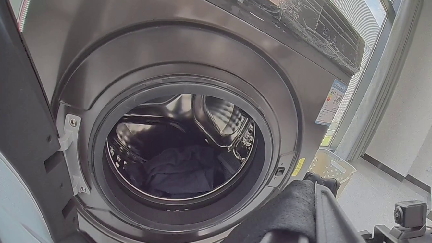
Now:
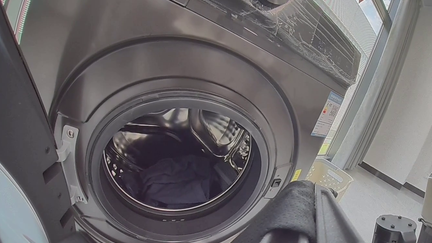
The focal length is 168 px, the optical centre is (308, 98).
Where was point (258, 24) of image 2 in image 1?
[263, 9]
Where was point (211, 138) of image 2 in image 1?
[214, 129]
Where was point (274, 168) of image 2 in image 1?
[278, 156]
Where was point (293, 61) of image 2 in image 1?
[297, 47]
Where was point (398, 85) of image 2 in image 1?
[401, 77]
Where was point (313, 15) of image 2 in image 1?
[317, 1]
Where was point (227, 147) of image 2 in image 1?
[230, 137]
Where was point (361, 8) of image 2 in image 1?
[364, 0]
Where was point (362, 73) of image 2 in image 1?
[365, 65]
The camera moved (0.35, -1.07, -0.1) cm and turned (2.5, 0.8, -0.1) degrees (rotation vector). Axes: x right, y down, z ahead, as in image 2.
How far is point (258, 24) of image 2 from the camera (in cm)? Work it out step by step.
In image 1: (263, 9)
Lens distortion: too large to triangulate
Depth by eye ≈ 21.1 cm
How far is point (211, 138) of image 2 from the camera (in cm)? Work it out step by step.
In image 1: (214, 129)
Lens distortion: too large to triangulate
Depth by eye ≈ 51.7 cm
